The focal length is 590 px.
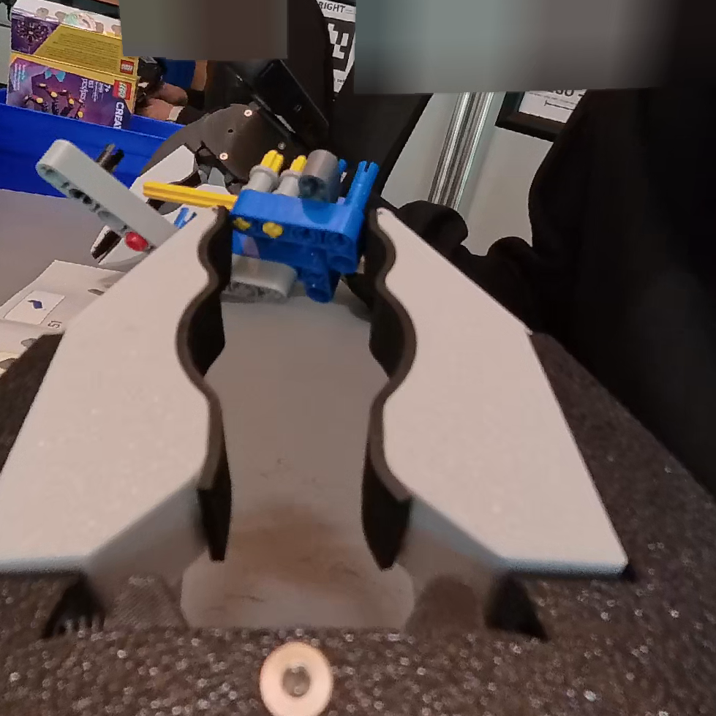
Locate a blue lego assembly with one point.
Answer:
[295,244]

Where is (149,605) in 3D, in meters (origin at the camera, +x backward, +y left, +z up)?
(-0.061, 0.021, -0.024)

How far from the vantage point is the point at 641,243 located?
1.073 feet

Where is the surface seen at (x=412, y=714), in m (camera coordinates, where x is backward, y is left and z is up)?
(-0.053, -0.004, -0.028)

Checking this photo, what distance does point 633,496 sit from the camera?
0.252 ft

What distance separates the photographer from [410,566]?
80 millimetres

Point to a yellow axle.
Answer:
(188, 195)

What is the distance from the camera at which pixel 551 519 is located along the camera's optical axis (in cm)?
7.3

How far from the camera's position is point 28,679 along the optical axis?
0.05m

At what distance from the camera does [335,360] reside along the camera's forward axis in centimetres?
39.7

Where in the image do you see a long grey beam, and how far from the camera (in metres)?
(93, 193), 0.129 metres

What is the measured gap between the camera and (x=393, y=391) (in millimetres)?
91

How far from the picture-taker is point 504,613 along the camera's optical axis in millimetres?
72
